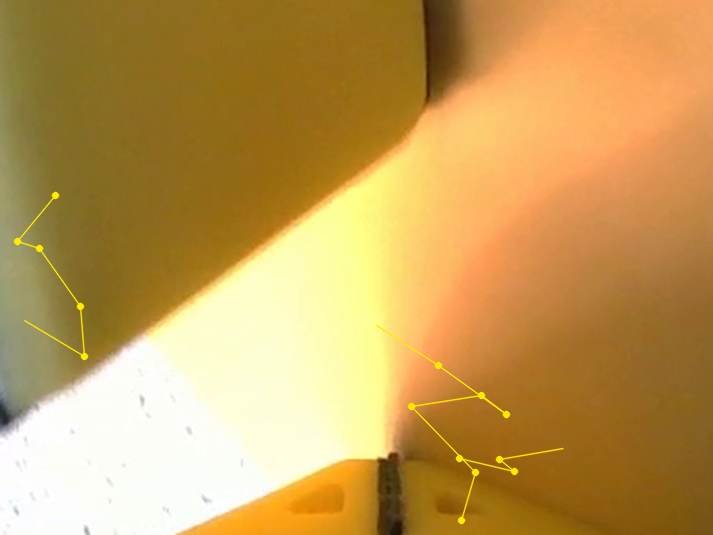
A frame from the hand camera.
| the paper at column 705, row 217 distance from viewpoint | 6 centimetres |
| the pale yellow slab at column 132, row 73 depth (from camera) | 5 centimetres |
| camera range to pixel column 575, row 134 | 6 centimetres |
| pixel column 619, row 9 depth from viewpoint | 6 centimetres |
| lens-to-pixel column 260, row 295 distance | 10 centimetres |
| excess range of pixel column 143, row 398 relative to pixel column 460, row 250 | 6 centimetres |
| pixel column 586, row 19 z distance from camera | 6 centimetres |
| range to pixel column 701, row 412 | 6 centimetres |
